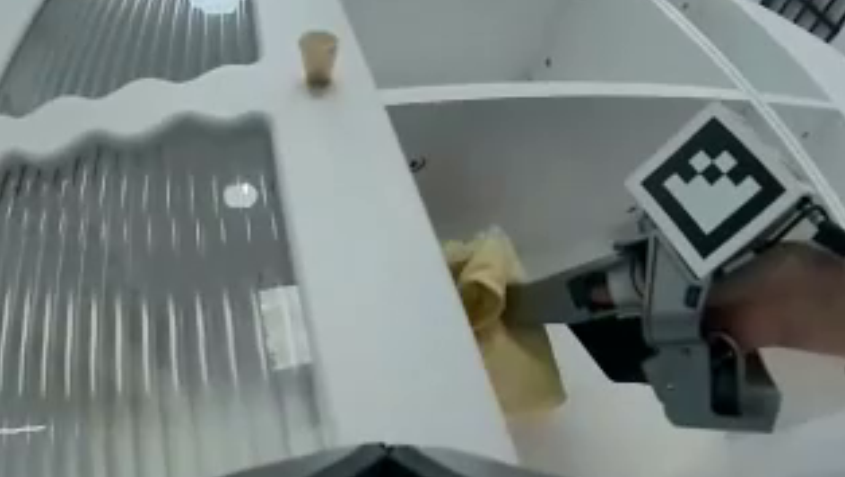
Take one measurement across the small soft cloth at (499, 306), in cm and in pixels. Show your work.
True size ≈ 13.5 cm
Edges: (475, 238), (538, 411)
Apparent size = √((538 - 475)² + (411 - 238)²) = 184 px
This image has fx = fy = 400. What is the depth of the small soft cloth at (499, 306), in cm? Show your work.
Depth = focal length · true size / apparent size = 400 · 13.5 / 184 = 29.3 cm
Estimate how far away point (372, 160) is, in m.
0.181
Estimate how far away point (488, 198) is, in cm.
34.1
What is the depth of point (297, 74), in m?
0.206
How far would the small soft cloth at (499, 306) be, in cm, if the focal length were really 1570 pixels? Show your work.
Depth = focal length · true size / apparent size = 1570 · 13.5 / 184 = 115.2 cm
